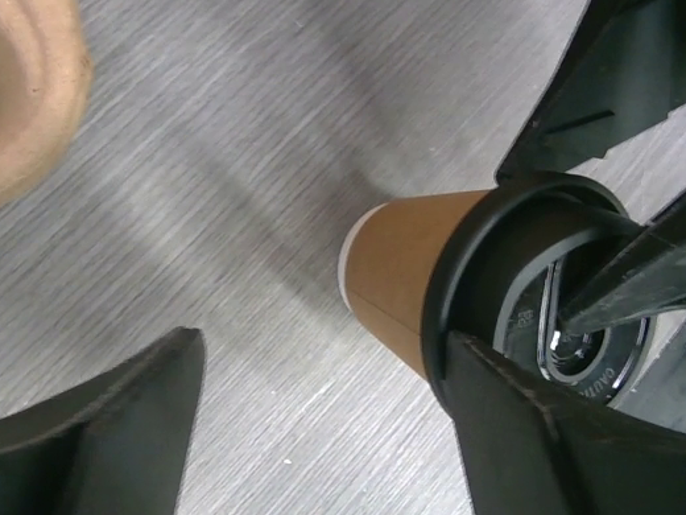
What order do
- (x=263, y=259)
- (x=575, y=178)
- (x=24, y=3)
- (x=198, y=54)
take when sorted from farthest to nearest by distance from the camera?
(x=263, y=259)
(x=198, y=54)
(x=575, y=178)
(x=24, y=3)

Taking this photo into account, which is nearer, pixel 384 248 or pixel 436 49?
pixel 384 248

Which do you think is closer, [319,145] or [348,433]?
[319,145]

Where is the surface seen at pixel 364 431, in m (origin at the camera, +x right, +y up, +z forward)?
(0.011, -0.086, 0.253)

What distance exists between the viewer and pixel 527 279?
0.457 ft

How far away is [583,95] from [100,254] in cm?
17.4

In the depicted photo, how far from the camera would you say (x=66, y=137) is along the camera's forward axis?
0.125 metres

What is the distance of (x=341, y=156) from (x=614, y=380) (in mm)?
135

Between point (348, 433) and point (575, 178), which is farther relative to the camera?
point (348, 433)

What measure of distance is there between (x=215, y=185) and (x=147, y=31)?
0.058m

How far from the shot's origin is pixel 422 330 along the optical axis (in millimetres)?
152

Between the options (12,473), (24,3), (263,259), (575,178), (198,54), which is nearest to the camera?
(12,473)

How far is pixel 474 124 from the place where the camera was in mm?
254

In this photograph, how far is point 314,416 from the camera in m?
0.239

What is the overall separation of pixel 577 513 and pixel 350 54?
193 millimetres

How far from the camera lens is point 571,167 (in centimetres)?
18.9

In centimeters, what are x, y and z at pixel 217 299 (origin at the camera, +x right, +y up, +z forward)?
(-5.1, -1.7, 20.9)

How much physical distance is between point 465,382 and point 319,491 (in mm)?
151

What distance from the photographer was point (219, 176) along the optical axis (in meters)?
0.203

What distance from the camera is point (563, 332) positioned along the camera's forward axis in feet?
0.506

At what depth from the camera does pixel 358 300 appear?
0.214 metres

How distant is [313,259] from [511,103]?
12.9 centimetres

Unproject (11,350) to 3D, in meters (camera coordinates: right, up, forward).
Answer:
(-0.117, -0.033, 0.179)
